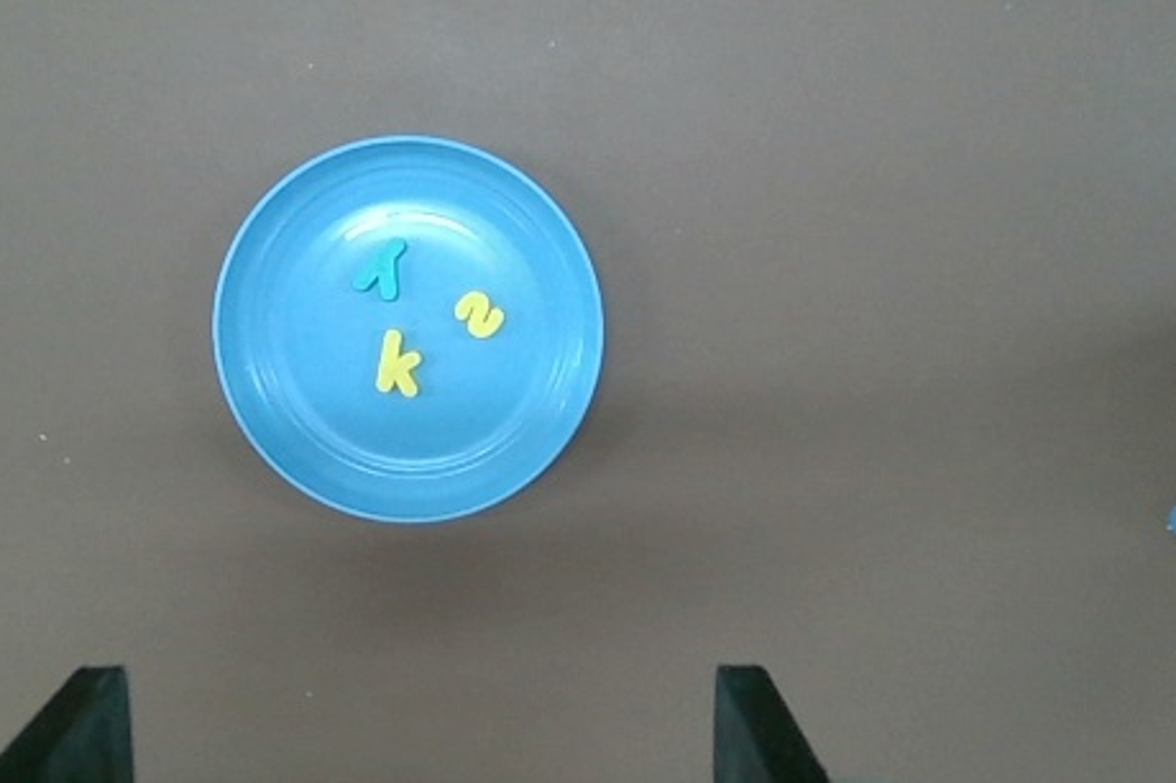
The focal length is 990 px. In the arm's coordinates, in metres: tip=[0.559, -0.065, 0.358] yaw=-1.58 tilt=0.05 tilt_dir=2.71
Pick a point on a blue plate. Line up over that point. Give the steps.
Blue plate: pixel (277, 405)
Going straight down, the gripper lands at: (482, 342)
Error right in the picture ~ -0.107 m
Error up in the picture ~ -0.030 m
Picture right, in the arm's axes = (cos(yaw), sin(yaw)) = (cos(-1.58), sin(-1.58)) = (-0.009, -1.000)
Picture up, in the arm's axes = (-sin(yaw), cos(yaw)) = (1.000, -0.009)
Move = error right * picture right + error up * picture up = -0.107 * (-0.009, -1.000) + (-0.030) * (1.000, -0.009) = (-0.029, 0.107) m
Goal = tip + move = (0.559, -0.065) + (-0.029, 0.107) = (0.530, 0.042) m
Length of the move = sqrt((-0.029)**2 + 0.107**2) = 0.111 m
Lined up already (within 0.02 m)? 0.111 >= 0.02, so no
